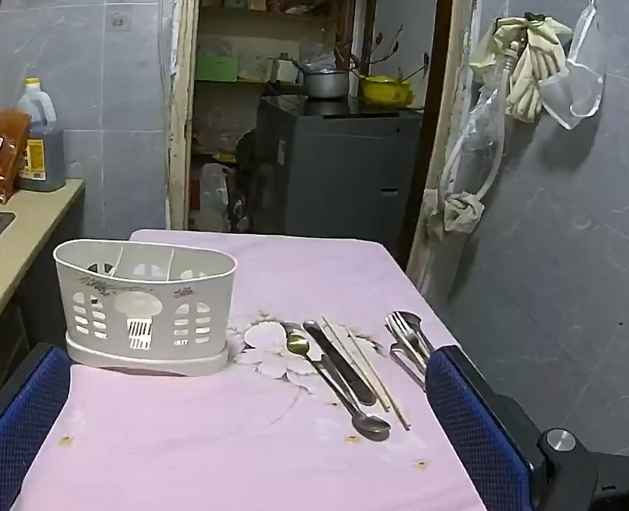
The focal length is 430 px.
Prompt: Determine whether the pink-clothed table located at (228, 495) or the white slotted utensil holder located at (147, 305) is closer to the camera. Tell me briefly.
Response: Looks like the pink-clothed table.

Prompt: Need to know the nearer one: the open doorway located at (319, 17) or the point at (277, 171). Tell me briefly.
Response: That would be the point at (277, 171).

Prompt: Looking at this photo, would you say the point at (266, 329) is nearer to the camera than the point at (191, 432)? (yes/no)
Response: No.

Prompt: Distance of the open doorway located at (319, 17) relative to the pink-clothed table located at (228, 495)? Tell me briefly.
Response: The distance is about 90.0 inches.

